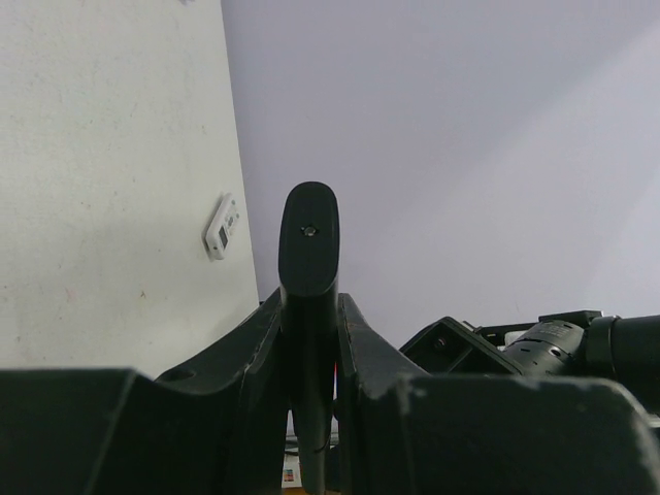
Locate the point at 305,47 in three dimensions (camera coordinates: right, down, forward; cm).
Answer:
(-4.4, -40.6, 80.2)

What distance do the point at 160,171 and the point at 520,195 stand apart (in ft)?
2.166

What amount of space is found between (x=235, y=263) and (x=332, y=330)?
0.628 m

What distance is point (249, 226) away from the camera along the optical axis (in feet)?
2.763

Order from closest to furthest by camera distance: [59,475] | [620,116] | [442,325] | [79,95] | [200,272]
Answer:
[59,475], [442,325], [79,95], [200,272], [620,116]

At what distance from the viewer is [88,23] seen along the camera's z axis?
357 millimetres

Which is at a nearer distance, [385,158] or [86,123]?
[86,123]

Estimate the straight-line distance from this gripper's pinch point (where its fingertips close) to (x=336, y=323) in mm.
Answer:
48

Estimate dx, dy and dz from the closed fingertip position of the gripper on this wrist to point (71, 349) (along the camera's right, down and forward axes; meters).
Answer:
(-0.185, 0.055, 0.148)

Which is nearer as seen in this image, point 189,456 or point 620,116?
point 189,456

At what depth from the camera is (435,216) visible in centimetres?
81.1

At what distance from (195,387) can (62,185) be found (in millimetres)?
311

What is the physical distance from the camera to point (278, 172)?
0.828 meters

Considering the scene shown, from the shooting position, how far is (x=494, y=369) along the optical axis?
20.1cm

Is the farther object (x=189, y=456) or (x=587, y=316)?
(x=587, y=316)

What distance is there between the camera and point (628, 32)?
2.463ft

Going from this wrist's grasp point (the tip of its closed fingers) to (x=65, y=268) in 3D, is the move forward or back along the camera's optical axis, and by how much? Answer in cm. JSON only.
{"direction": "forward", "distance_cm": 15.0}

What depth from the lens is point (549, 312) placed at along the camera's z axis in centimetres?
81.1

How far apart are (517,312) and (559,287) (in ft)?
0.317

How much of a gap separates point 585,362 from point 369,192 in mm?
605

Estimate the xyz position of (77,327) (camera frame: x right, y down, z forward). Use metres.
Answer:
(-0.191, 0.058, 0.307)

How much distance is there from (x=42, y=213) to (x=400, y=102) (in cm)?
67.4

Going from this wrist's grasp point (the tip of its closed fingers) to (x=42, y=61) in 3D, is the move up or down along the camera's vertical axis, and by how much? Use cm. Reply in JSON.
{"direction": "up", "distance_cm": 15.9}

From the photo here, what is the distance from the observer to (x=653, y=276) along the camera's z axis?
78.9 cm

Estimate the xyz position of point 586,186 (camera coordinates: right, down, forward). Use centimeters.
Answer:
(50.4, -12.9, 78.3)

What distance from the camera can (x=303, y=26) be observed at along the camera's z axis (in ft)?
2.620

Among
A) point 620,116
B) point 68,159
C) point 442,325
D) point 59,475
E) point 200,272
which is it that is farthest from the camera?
point 620,116
